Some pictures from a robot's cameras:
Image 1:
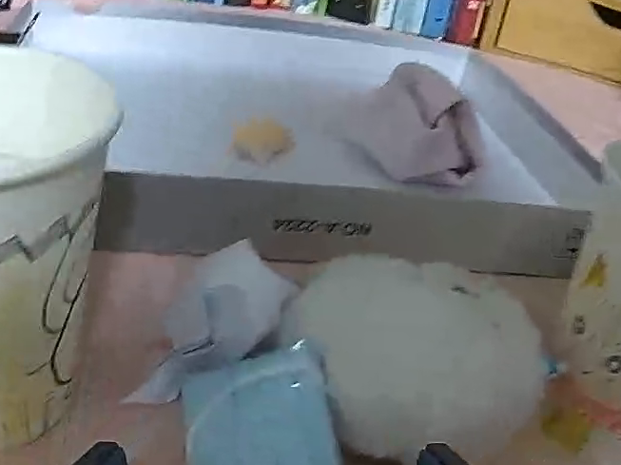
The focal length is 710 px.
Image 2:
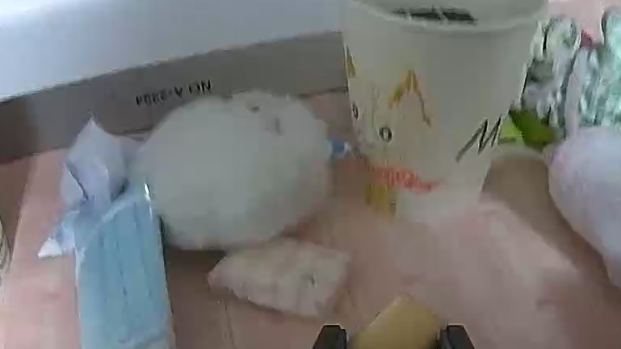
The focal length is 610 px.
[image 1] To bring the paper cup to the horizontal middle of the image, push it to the right.
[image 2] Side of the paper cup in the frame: right.
